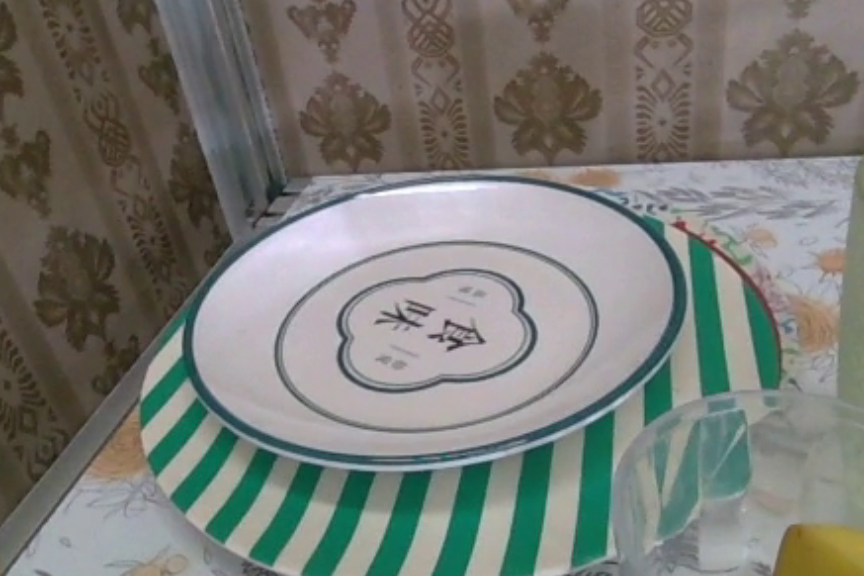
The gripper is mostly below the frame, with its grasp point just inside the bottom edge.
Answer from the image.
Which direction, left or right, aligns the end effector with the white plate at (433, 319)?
Right
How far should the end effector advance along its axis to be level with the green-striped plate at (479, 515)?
0.119m
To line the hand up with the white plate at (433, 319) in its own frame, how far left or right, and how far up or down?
Right by 0.026m, down by 0.083m
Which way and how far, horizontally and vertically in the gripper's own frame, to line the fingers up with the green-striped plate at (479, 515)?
Right by 0.034m, down by 0.100m
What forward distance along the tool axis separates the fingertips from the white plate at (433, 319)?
0.219m
